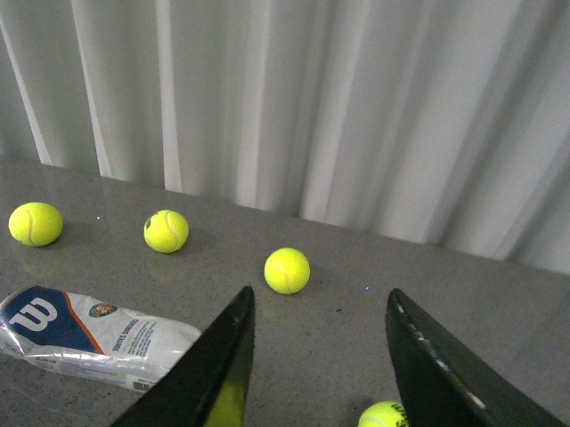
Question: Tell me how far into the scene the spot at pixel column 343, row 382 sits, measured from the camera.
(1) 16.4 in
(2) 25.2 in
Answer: (1) 16.4 in

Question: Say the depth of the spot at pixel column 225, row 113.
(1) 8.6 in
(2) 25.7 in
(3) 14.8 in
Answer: (2) 25.7 in

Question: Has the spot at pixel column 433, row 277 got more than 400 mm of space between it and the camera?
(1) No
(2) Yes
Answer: (2) Yes

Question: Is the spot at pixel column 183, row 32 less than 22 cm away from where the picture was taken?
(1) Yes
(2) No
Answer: (2) No

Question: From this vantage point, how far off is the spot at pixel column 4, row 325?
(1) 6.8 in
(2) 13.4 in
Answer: (2) 13.4 in

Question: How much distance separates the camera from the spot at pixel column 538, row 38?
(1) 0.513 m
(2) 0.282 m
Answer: (1) 0.513 m

